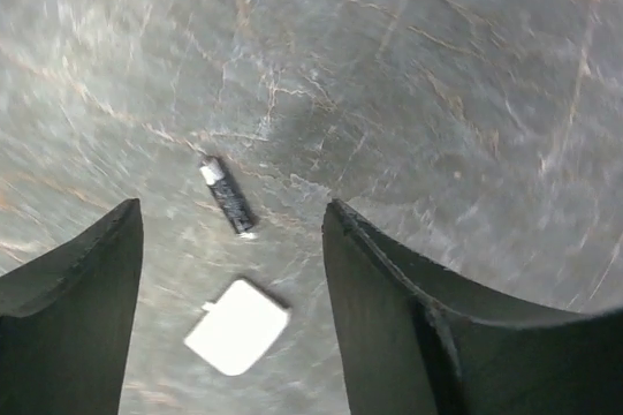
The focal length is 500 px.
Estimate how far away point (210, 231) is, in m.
0.249
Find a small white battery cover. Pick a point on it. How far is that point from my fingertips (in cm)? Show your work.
Where the fingertips would meet: at (232, 208), depth: about 15.0 cm
Small white battery cover: at (242, 324), depth: about 25.6 cm
Ahead = object depth - fingertip depth = 25.6 - 15.0 = 10.6 cm
Right of the fingertips: about 0.4 cm
Down from the fingertips: about 7.2 cm
Distance = sqrt(ahead^2 + right^2 + down^2) = sqrt(10.6^2 + 0.4^2 + 7.2^2) = 12.8 cm
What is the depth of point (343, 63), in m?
0.221
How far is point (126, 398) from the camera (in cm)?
28.2
